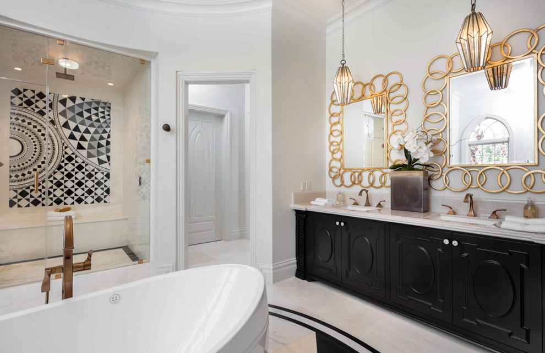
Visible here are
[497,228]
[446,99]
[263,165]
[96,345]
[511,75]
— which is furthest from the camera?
[263,165]

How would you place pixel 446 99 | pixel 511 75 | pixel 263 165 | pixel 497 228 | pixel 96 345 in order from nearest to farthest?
pixel 96 345 → pixel 497 228 → pixel 511 75 → pixel 446 99 → pixel 263 165

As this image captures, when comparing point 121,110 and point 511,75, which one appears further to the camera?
point 121,110

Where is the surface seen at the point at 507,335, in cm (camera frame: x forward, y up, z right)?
(160, -95, 140)

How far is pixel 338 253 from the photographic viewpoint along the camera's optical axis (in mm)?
2598

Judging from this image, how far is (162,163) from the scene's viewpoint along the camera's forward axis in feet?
9.23

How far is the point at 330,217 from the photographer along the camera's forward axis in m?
2.67

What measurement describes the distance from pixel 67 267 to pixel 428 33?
3.16 metres

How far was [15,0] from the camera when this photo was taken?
7.42 ft

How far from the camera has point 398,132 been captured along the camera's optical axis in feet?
8.75

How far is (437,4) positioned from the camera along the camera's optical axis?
2.38 m

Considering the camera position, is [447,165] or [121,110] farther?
[121,110]

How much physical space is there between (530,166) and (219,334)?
2.33 meters

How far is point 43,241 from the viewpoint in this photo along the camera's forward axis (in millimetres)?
2545

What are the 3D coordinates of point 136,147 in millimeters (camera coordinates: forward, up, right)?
(3010, 325, -1533)

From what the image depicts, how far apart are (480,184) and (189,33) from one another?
3.06 metres

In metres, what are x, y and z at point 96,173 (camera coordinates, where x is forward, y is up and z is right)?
(2.89, 0.03, -1.91)

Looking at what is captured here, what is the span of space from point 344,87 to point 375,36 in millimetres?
860

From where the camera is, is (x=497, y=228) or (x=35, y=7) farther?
(x=35, y=7)

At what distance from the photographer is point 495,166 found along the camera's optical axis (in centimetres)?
203

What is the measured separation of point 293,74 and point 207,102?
1852 millimetres

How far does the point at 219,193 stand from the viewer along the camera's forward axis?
4648 millimetres

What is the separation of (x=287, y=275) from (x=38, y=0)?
11.4 feet
